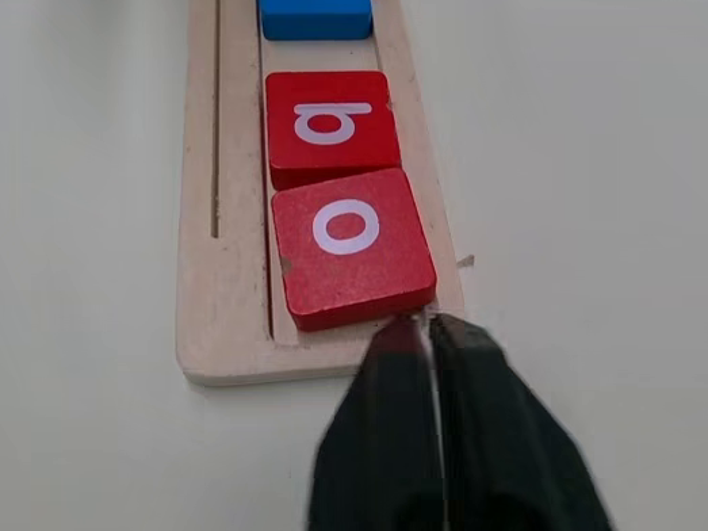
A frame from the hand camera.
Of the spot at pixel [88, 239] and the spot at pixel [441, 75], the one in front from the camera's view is the spot at pixel [88, 239].
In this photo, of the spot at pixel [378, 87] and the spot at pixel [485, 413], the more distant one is the spot at pixel [378, 87].
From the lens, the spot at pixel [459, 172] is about 0.148 meters away.
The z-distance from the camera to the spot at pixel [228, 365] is 0.117 meters.
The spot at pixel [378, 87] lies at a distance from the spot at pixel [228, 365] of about 0.084 meters.
